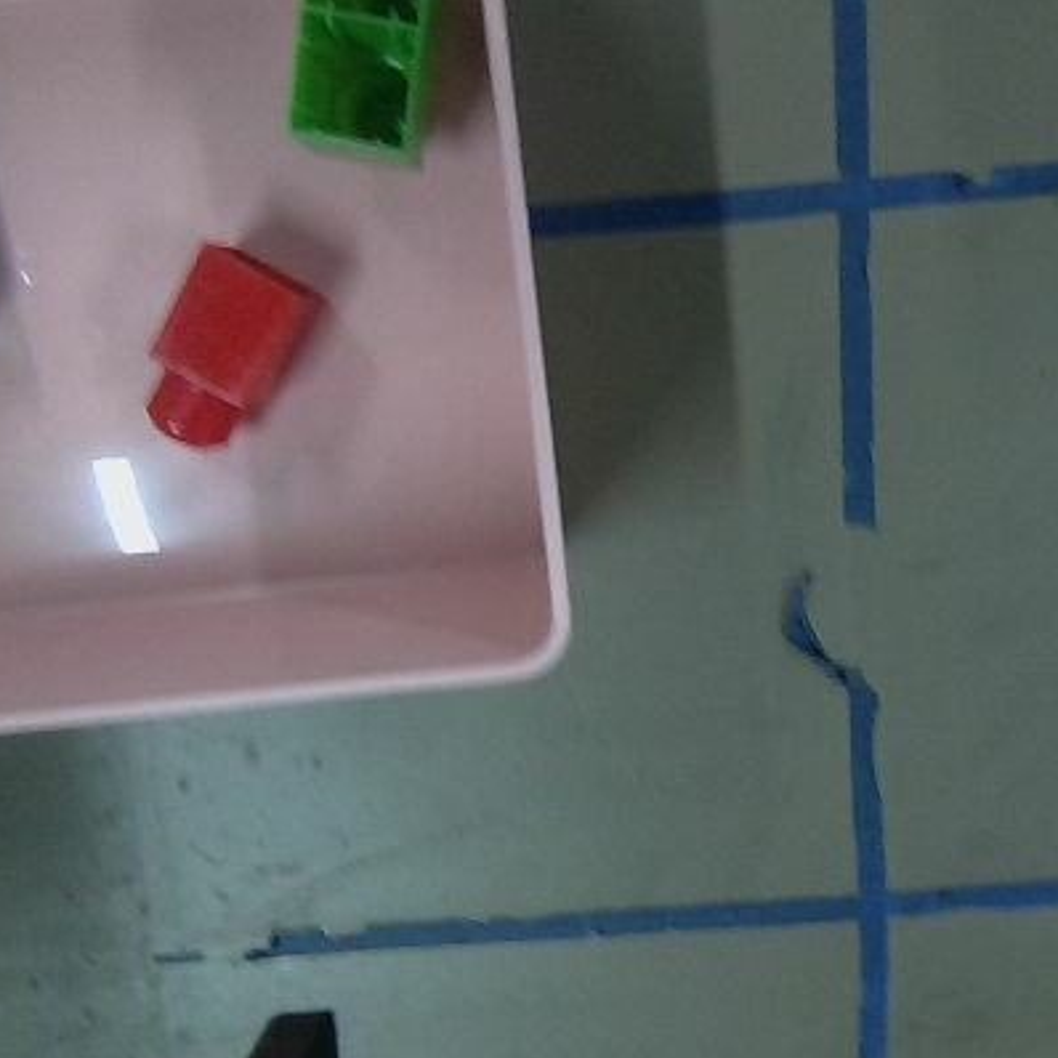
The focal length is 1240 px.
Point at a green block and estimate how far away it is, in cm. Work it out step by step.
Location: (373, 3)
Opposite edges: (297, 42), (435, 59)
Size in the image = sqrt((435 - 297)^2 + (59 - 42)^2) = 139 px
True size: about 3.5 cm
Distance from the camera = focal length * true size / size in the image = 1240 * 3.5 / 139 = 31.2 cm
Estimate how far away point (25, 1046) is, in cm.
44.2
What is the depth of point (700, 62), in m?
0.370
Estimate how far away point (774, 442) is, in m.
0.394
